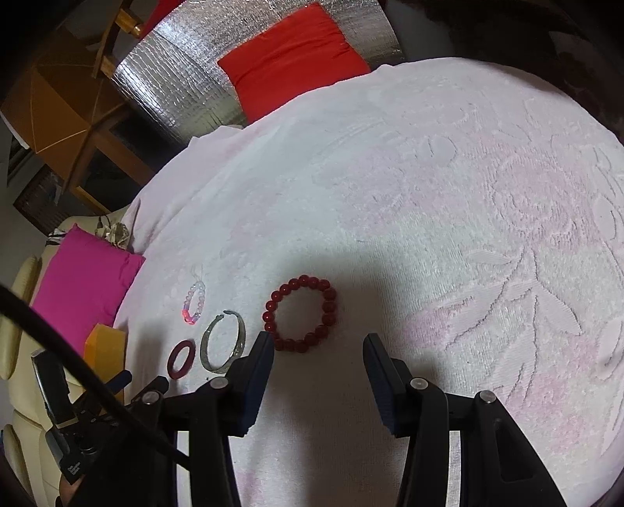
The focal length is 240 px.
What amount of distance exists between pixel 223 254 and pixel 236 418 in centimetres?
23.9

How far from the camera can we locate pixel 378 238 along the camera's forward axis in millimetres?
178

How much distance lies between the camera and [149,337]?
29.6 centimetres

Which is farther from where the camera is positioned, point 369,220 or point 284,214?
point 284,214

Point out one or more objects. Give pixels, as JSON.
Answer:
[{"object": "red bead bracelet", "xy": [300, 312]}, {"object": "silver bangle", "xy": [222, 344]}, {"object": "wooden table", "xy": [70, 101]}]

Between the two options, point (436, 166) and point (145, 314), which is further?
point (145, 314)

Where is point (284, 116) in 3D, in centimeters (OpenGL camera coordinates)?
(-6.9, 34.8, -44.1)

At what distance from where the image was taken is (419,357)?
0.411 feet

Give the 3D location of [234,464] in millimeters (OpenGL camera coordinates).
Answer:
(-66, -155, -142)

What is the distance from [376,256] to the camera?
0.563ft

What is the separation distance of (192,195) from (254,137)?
7.60 inches

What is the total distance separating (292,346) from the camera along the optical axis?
6.59 inches

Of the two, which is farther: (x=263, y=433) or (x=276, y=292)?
(x=276, y=292)

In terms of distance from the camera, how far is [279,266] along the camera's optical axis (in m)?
0.216

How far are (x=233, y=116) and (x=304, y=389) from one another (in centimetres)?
100.4

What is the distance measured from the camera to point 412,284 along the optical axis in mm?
149

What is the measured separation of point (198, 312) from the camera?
0.840ft

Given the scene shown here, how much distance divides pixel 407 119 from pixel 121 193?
3.621ft
